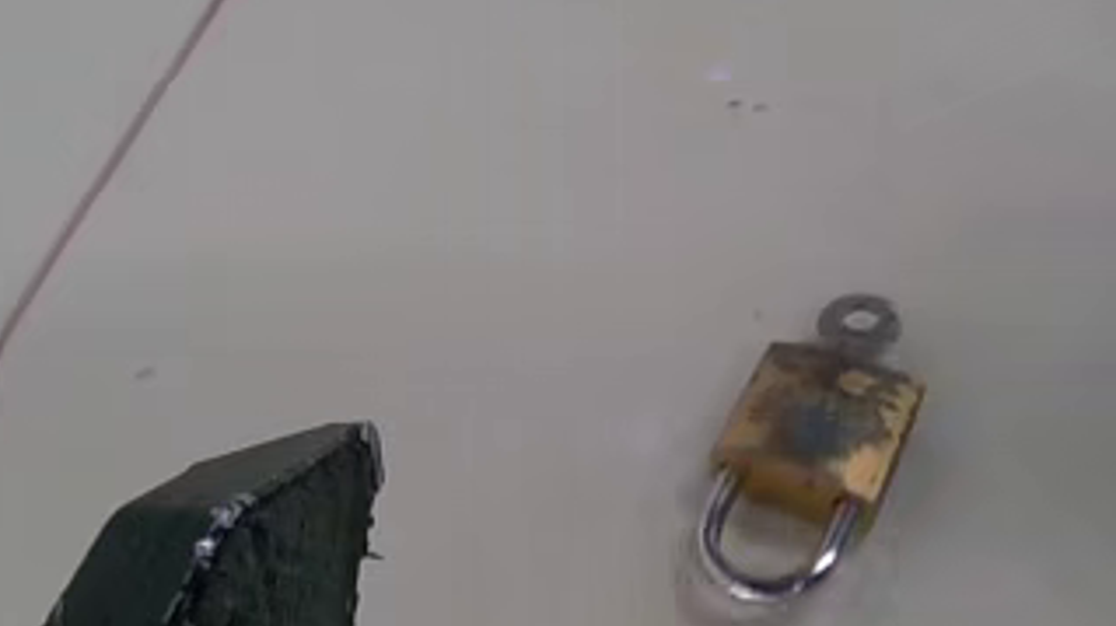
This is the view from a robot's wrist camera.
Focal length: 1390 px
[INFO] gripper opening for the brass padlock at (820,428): 1 in.
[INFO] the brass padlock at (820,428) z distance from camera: 7 in.
